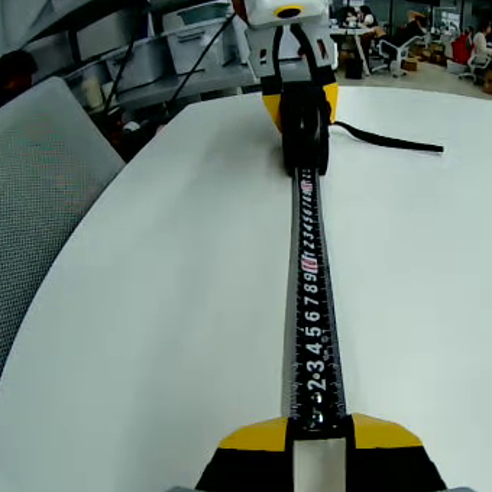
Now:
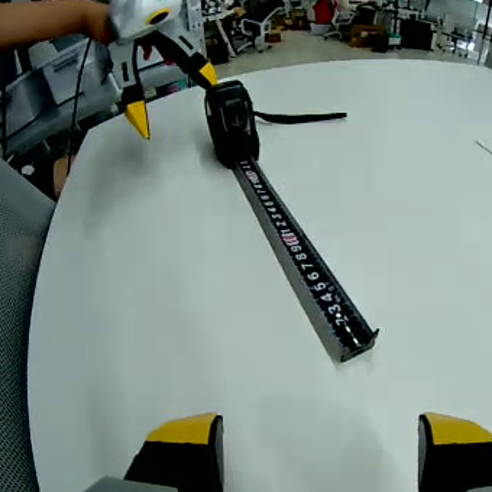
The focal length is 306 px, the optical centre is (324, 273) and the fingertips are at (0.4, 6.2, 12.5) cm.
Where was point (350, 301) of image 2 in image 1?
[339, 364]
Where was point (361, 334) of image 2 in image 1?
[330, 413]
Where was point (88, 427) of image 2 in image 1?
[65, 379]
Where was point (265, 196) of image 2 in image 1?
[309, 210]
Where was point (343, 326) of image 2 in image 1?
[314, 393]
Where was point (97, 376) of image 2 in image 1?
[86, 338]
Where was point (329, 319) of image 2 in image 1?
[300, 376]
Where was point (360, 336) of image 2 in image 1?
[328, 415]
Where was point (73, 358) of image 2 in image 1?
[74, 311]
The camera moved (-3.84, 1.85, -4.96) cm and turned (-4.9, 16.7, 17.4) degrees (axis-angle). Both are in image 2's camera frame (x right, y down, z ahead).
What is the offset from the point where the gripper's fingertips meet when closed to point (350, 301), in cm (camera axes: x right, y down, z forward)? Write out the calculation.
Same point in image 1: (339, 364)
Lens distortion: small
With the camera's turn undone = (339, 364) rotated by (4.9, -16.7, -17.4) degrees = (273, 343)
Parallax in x = 273 - 350 = -77 px
Pixels from centre = 273 - 324 = -51 px
Depth = (focal length × move right - pixels from centre × move ahead) / parallax = (306 × (-3.84) - (-51) × (-4.96)) / (-77) = (-1175.04 - 252.96) / (-77) = -1428 / (-77) = 18.5 cm
Right of the camera = (x - centre x) × depth / focal length = (350 - 324) × 18.5 / 306 = 1.6 cm
Down from the camera = (y - centre y) × depth / focal length = (301 - 273) × 18.5 / 306 = 1.7 cm
Offset = (right, down, depth) - fingertips = (1.6, 1.7, 18.5) - (0.4, 6.2, 12.5) = (1.2, -4.5, 6.0) cm
Between the fingers? no
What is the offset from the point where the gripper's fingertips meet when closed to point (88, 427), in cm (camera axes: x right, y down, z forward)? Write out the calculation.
Same point in image 1: (65, 379)
Lens distortion: too large to triangulate
Depth ≈ 14.3 cm
Right of the camera ≈ -16.1 cm
Down from the camera ≈ 10.6 cm
Offset = (right, down, depth) - fingertips = (-16.1, 10.6, 14.3) - (0.4, 6.2, 12.5) = (-16.5, 4.4, 1.8) cm
Between the fingers? no
